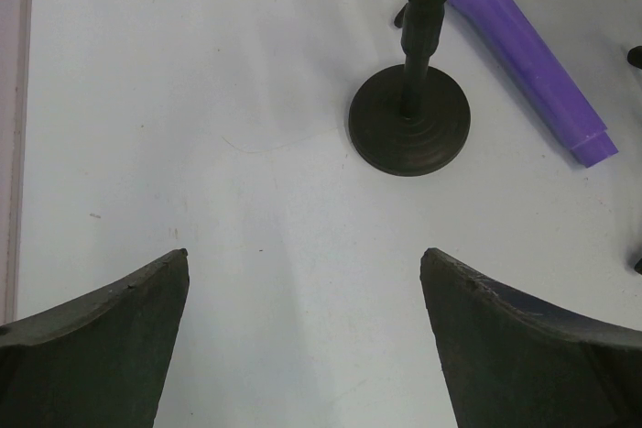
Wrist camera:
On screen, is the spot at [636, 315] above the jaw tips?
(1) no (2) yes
1
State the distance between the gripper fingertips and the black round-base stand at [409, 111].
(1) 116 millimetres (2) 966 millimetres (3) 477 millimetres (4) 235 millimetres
4
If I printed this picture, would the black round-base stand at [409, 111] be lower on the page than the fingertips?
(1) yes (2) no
2
